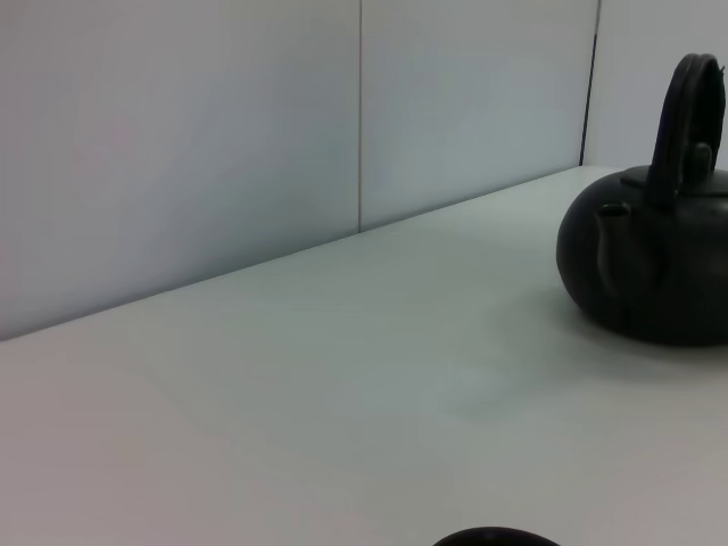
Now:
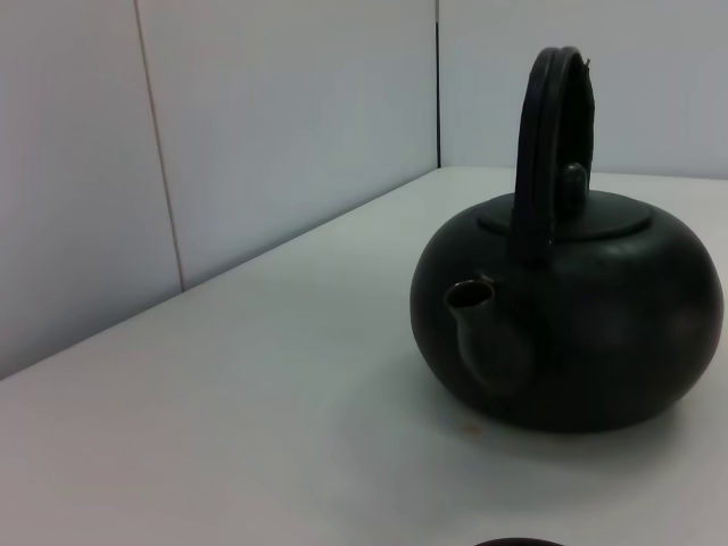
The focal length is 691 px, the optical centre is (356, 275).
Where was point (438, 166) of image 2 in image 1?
[580, 164]
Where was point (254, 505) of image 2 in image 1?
[431, 355]
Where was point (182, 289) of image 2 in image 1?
[359, 231]
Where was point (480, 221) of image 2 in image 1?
[623, 179]
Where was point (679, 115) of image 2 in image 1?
out of view
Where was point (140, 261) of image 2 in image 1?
[335, 202]
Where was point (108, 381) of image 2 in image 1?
[316, 279]
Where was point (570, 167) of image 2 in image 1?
[699, 145]
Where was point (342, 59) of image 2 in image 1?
[510, 60]
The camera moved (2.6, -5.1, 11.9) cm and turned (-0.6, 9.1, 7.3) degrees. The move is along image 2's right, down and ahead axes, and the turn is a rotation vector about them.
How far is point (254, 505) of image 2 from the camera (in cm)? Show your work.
In image 1: (431, 355)
Lens distortion: small
With the camera's turn undone = (431, 355) rotated by (0.6, -9.1, -7.3) degrees = (330, 344)
Shift in y = 344 − 505 = -161 px
Pixels from centre = 344 − 275 = 69 px
Depth = (focal length × move down − pixels from centre × move ahead) / shift = (691 × (-5.1) − 69 × 11.9) / (-161) = (-3524.1 − 821.1) / (-161) = -4345.2 / (-161) = 27.0 cm
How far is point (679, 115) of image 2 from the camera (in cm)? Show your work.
In image 1: out of view, so can't triangulate
Depth ≈ 67.4 cm
